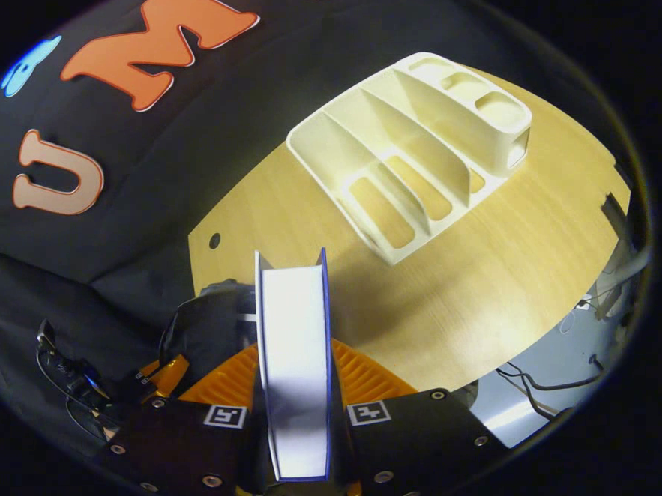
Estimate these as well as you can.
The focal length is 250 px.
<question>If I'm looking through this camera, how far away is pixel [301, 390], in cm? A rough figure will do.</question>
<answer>About 11 cm from the camera.</answer>
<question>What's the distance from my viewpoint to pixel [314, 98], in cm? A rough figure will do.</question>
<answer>Approximately 54 cm.</answer>
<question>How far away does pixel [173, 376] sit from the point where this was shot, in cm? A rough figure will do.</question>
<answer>I'd say 26 cm.</answer>
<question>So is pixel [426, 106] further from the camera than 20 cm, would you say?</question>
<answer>yep</answer>
